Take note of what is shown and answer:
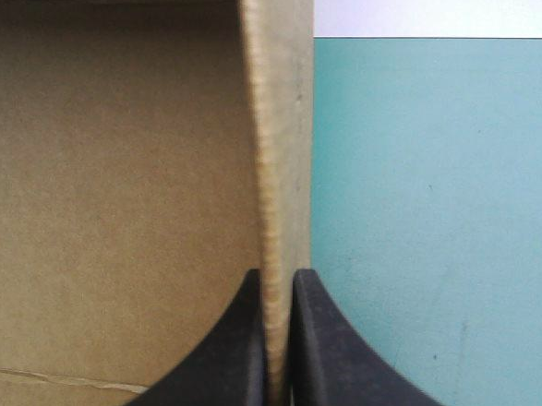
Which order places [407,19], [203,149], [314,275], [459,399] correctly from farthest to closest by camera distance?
[407,19]
[459,399]
[203,149]
[314,275]

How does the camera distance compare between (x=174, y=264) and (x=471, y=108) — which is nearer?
(x=174, y=264)

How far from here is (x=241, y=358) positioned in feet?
0.258

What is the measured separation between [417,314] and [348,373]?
388 millimetres

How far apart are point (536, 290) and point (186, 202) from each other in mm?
348

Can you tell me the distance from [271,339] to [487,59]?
1.765 ft

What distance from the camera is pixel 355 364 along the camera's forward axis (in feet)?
0.255

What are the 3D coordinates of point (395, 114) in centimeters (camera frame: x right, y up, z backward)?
(14.5, 10.3, -52.6)

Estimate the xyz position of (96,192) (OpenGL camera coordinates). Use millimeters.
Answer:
(-90, 6, -237)

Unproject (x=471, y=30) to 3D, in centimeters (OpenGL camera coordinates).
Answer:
(24.2, 20.8, -54.4)

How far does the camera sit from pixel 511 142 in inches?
18.85

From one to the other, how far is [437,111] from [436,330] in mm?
242

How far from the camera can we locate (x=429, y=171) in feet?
1.603

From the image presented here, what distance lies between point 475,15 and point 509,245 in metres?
0.283

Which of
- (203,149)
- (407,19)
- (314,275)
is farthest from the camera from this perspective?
(407,19)

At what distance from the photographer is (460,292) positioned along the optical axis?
17.00 inches

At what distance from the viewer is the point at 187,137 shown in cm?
21.9

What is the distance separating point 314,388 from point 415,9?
57.3 cm

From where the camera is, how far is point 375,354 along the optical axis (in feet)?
0.267

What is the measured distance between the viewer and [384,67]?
556 mm

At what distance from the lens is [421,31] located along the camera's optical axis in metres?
0.563

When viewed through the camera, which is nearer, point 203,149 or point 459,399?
point 203,149

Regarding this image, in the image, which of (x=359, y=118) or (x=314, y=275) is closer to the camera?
(x=314, y=275)
